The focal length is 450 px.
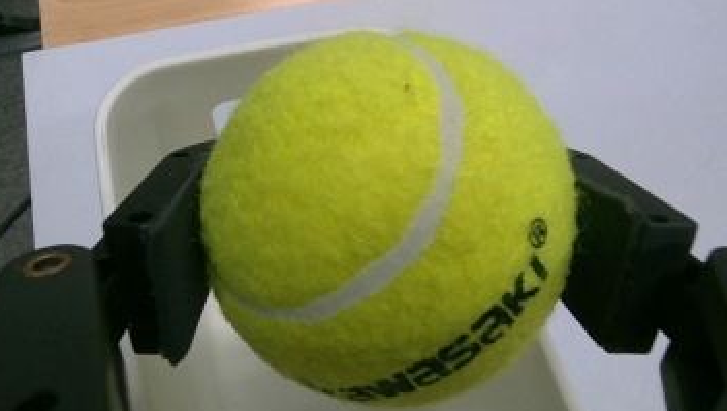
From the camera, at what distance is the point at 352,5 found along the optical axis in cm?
26.4

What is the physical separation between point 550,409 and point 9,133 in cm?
117.5

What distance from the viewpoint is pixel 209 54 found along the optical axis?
13.3 centimetres

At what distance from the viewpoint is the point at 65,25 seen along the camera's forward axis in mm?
269

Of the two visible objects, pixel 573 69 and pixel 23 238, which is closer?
pixel 573 69

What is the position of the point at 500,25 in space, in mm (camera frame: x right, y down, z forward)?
(82, -107, 271)

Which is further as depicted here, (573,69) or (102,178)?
(573,69)

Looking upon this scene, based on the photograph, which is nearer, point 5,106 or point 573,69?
point 573,69

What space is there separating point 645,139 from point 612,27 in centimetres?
8.1

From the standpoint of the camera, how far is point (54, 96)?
22.7 centimetres

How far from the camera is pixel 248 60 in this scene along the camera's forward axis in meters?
0.137

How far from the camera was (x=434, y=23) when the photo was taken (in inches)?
10.40

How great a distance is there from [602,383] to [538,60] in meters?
0.174

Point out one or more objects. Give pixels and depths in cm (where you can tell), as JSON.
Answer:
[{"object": "white plastic bin", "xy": [129, 118], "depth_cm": 13.0}, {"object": "held tennis ball", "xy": [387, 215]}]

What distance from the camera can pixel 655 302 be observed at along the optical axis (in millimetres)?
79

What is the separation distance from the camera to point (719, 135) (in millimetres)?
258

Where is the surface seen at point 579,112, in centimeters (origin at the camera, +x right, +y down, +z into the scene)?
(11.8, -5.1, 25.1)

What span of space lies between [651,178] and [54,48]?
32.9cm
